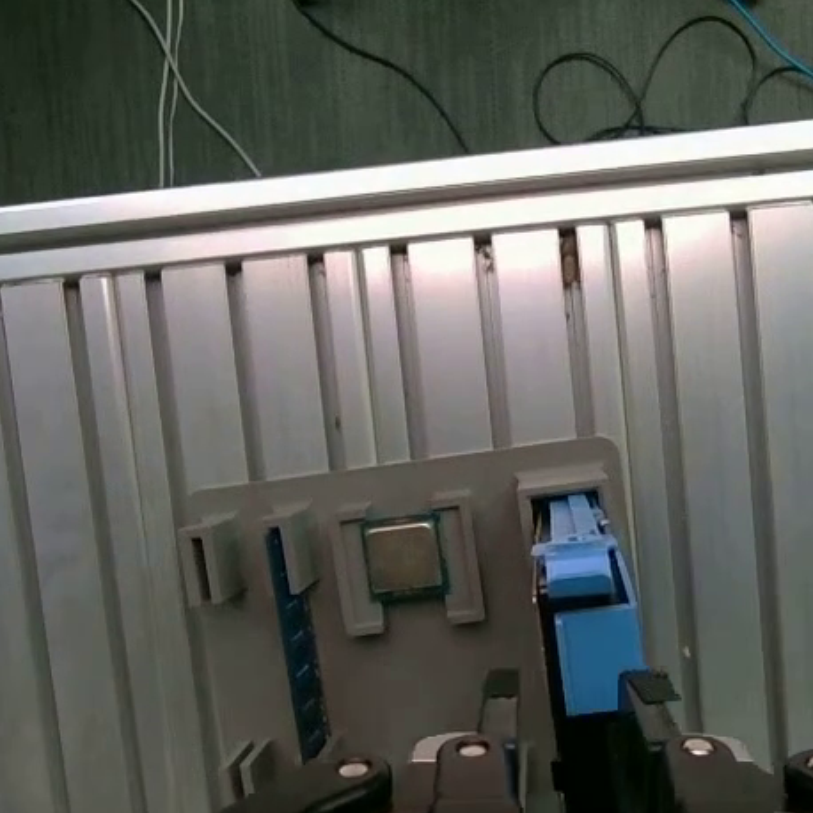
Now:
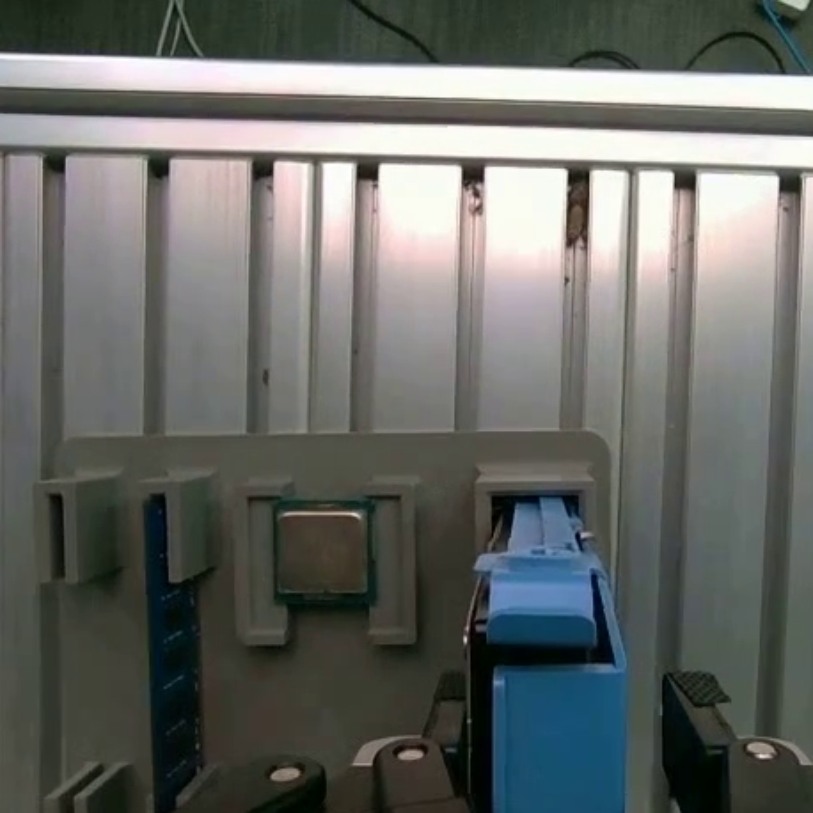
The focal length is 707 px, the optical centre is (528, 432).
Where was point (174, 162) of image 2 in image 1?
[246, 263]
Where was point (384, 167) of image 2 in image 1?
[411, 246]
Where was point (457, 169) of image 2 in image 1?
[469, 239]
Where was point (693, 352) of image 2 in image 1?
[676, 362]
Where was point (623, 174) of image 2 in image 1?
[603, 227]
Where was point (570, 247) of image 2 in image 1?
[567, 289]
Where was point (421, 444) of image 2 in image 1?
[469, 463]
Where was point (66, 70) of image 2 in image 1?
[152, 202]
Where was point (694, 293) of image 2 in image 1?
[672, 314]
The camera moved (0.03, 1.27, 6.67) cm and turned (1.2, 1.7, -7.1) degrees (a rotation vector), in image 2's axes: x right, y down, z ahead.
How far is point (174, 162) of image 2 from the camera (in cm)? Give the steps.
Match in image 1: (246, 263)
Lens distortion: small
With the camera's turn undone = (246, 263) rotated by (-1.2, -1.7, 7.1) degrees = (245, 242)
Disparity in y = 242 - 162 = 80 px
Pixels from centre = 242 - 432 = -190 px
Depth = (focal length · move down - pixels from centre · move ahead) / disparity = (707 · 1.27 - (-190) · 6.67) / 80 = (897.89 - (-1267.3)) / 80 = 2165.19 / 80 = 27.1 cm
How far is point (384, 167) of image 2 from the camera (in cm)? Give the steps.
Match in image 1: (411, 246)
Lens distortion: small
With the camera's turn undone = (411, 246) rotated by (-1.2, -1.7, 7.1) degrees = (413, 247)
Disparity in y = 247 - 167 = 80 px
Pixels from centre = 247 - 432 = -185 px
Depth = (focal length · move down - pixels from centre · move ahead) / disparity = (707 · 1.27 - (-185) · 6.67) / 80 = (897.89 - (-1233.95)) / 80 = 2131.84 / 80 = 26.6 cm
